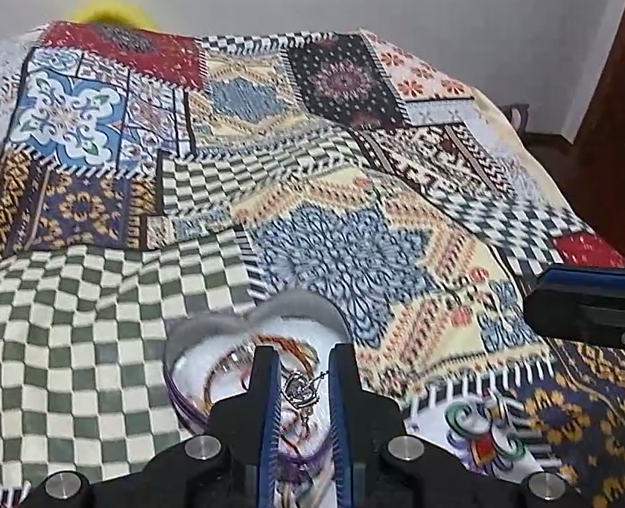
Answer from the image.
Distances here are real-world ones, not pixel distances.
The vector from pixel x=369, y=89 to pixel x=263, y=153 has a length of twenty-seven centimetres.
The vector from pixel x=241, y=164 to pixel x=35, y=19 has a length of one hundred seven centimetres.
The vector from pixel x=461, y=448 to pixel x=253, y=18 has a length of one hundred thirty-six centimetres.
